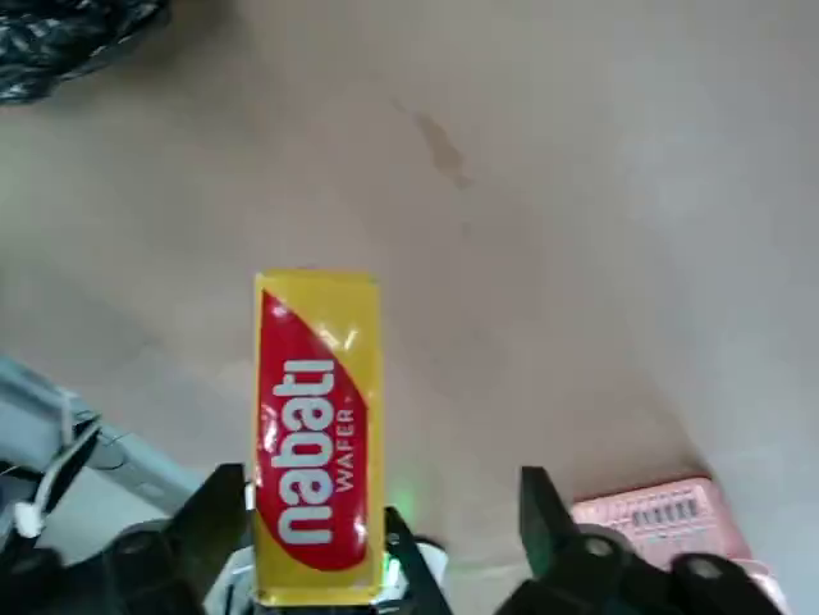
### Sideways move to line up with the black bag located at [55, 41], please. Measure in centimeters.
To be in line with the black bag, the fingertips should slide 27.2 centimetres to the left.

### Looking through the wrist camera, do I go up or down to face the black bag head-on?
In this camera frame, the fingers aim at the black bag once they move up.

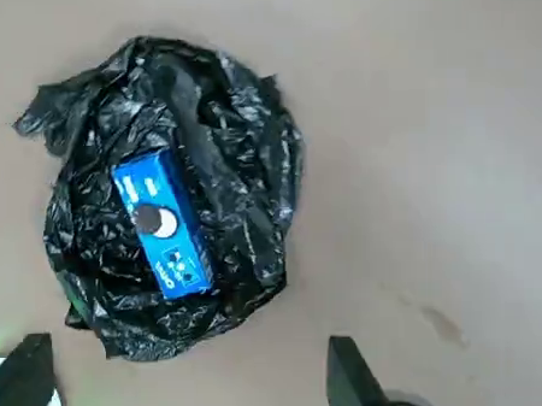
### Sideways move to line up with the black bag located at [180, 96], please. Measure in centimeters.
To be in line with the black bag, the fingertips should slide 3.7 centimetres to the left.

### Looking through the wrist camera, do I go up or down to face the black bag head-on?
In this camera frame, the fingers aim at the black bag once they move up.

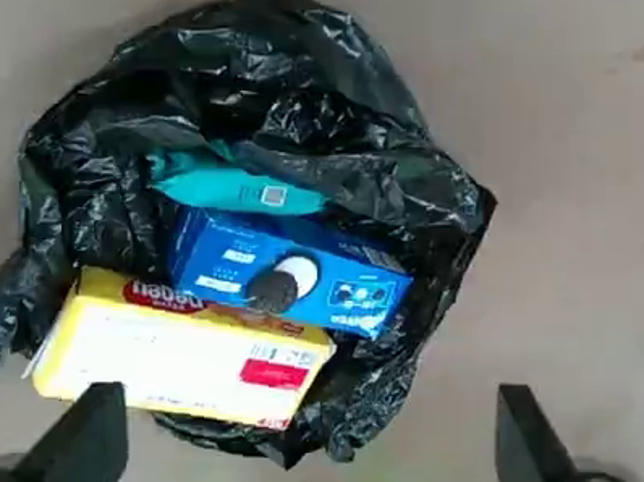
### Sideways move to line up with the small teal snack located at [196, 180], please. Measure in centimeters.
To be in line with the small teal snack located at [196, 180], the fingertips should slide 9.4 centimetres to the left.

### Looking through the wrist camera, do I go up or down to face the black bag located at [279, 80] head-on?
In this camera frame, the fingers aim at the black bag once they move up.

